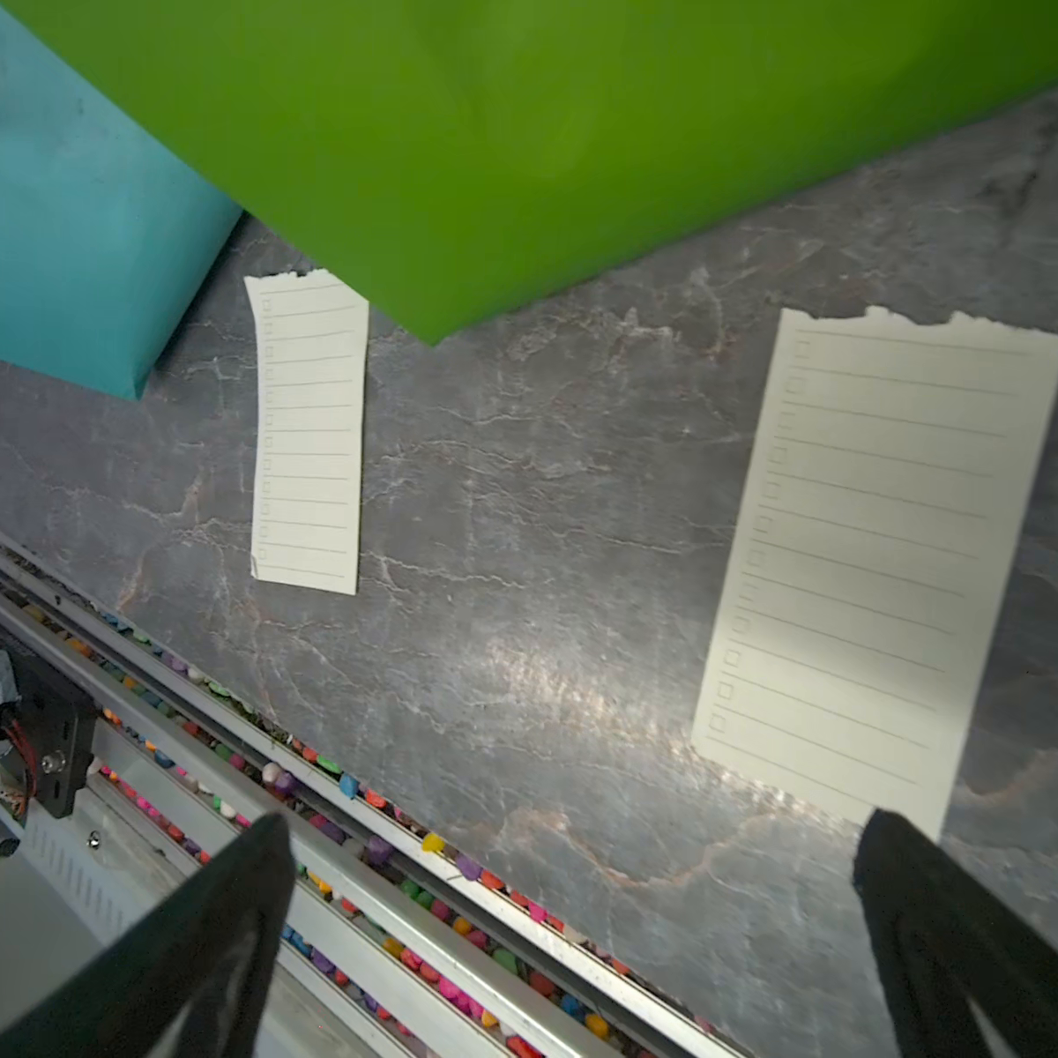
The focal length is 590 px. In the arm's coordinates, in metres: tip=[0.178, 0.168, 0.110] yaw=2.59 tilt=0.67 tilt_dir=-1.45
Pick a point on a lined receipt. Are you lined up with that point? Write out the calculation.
Lined receipt: pixel (901, 420)
Going straight down, the gripper lands at: (722, 701)
Error right in the picture ≈ 0.051 m
Error up in the picture ≈ 0.078 m
Picture right, in the arm's axes = (cos(yaw), sin(yaw)) = (cos(2.59), sin(2.59)) = (-0.852, 0.524)
Picture up, in the arm's axes = (-sin(yaw), cos(yaw)) = (-0.524, -0.852)
Move = error right × picture right + error up × picture up = 0.051 × (-0.852, 0.524) + 0.078 × (-0.524, -0.852) = (-0.084, -0.040) m
New position = tip + move = (0.178, 0.168) + (-0.084, -0.040) = (0.094, 0.128) m
Length of the move = √((-0.084)² + (-0.040)²) = 0.093 m
Lined up (within 0.02 m)? 0.093 ≥ 0.02, so no
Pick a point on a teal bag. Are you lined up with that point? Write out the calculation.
Teal bag: pixel (8, 226)
Going straight down, the gripper lands at: (722, 701)
Error right in the picture ≈ -0.273 m
Error up in the picture ≈ 0.167 m
Picture right, in the arm's axes = (cos(yaw), sin(yaw)) = (cos(2.59), sin(2.59)) = (-0.852, 0.524)
Picture up, in the arm's axes = (-sin(yaw), cos(yaw)) = (-0.524, -0.852)
Move = error right × picture right + error up × picture up = -0.273 × (-0.852, 0.524) + 0.167 × (-0.524, -0.852) = (0.145, -0.285) m
New position = tip + move = (0.178, 0.168) + (0.145, -0.285) = (0.323, -0.117) m
Length of the move = √(0.145² + (-0.285)²) = 0.320 m
Lined up (within 0.02 m)? 0.320 ≥ 0.02, so no
